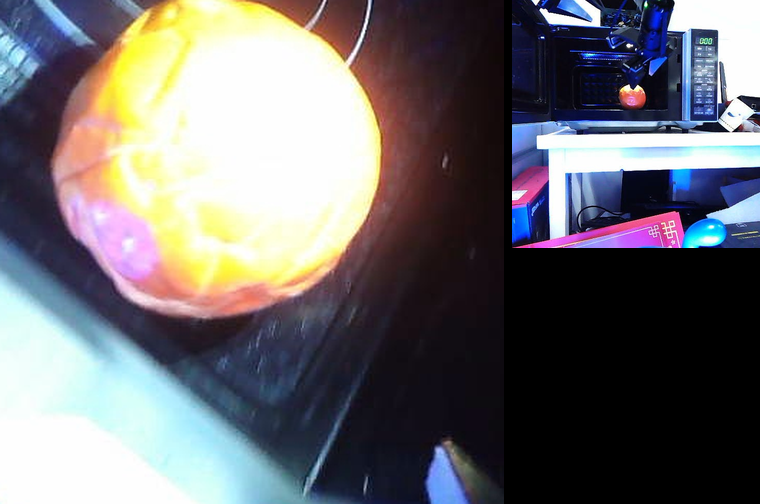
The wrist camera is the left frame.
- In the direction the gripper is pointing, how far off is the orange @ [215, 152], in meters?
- 0.052 m
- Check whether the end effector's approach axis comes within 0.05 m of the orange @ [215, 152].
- yes
